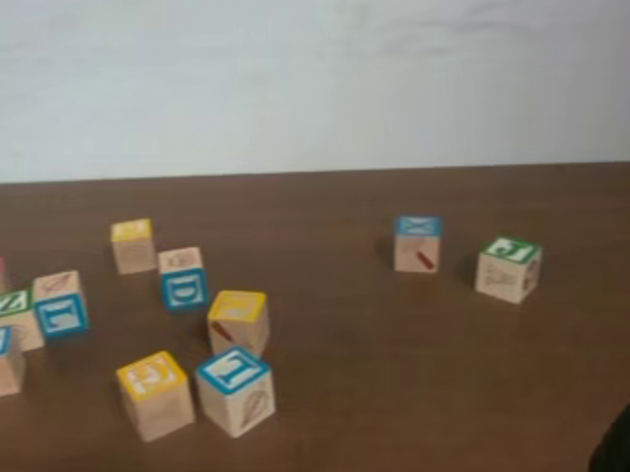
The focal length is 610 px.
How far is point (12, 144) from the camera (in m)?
0.663
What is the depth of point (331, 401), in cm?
34.6
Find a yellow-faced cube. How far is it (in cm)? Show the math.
Location: (153, 382)
Edge pixels: (142, 359), (171, 430)
Size in pixels = √((171 - 142)² + (430 - 359)²) = 77 px
Actual size ≈ 4.2 cm
Distance from the camera = focal length · actual size / size in pixels = 610 · 4.2 / 77 = 33.3 cm
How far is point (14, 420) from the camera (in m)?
0.357
